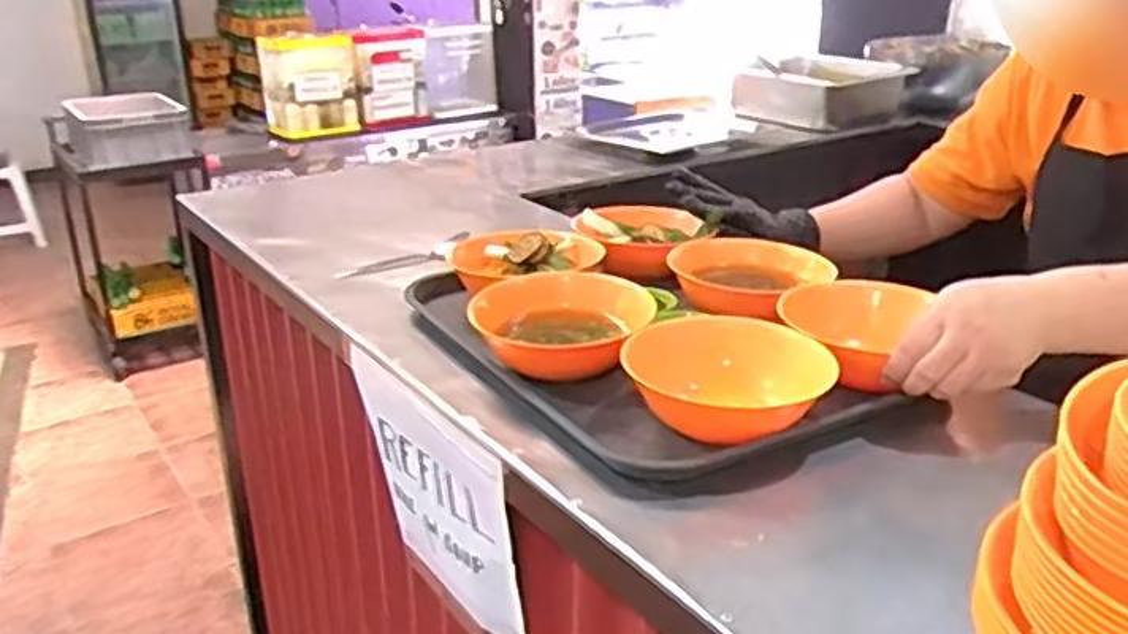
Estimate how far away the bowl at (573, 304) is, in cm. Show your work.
Edge pixels: (465, 314), (656, 314)
Actual size ≈ 16.4 cm
Apparent size = 656 - 465 = 191 px
Focal length ≈ 940 px
Depth = focal length * actual size / apparent size = 940 * 16.4 / 191 = 80.7 cm
